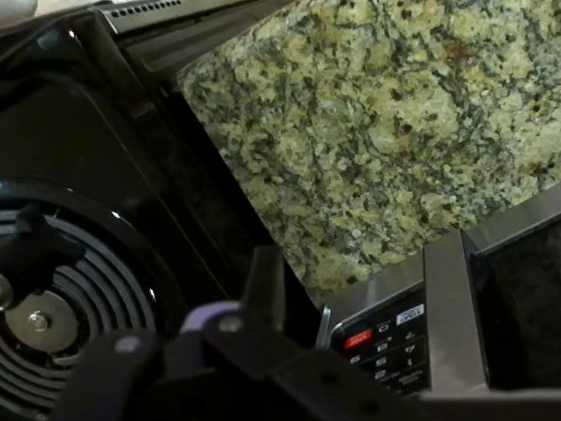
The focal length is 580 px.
[request] Estimate the true distance between point 325,143 and the handle at 453,314.
[reply] 207 mm
[request] point 325,143 vs the handle at 453,314, which is further away
[reply] point 325,143
[request] In terms of distance from the camera, does point 447,73 exceed point 346,257?
[reply] no
[request] How far do you reckon point 346,257 is from point 447,73?
[reply] 168 mm
[request] Give me the depth of point 533,212.
[reply] 375 mm
[request] What is the depth value of point 384,193?
[reply] 448 mm
